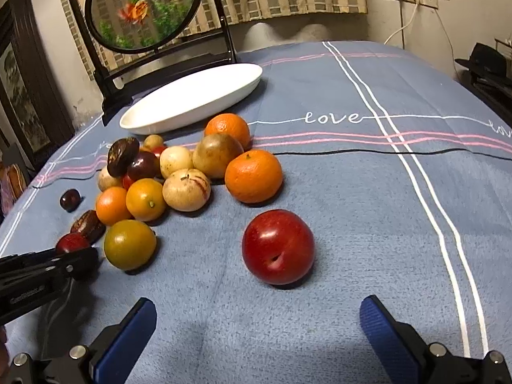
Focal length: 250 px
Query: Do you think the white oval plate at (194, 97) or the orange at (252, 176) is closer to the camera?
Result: The orange.
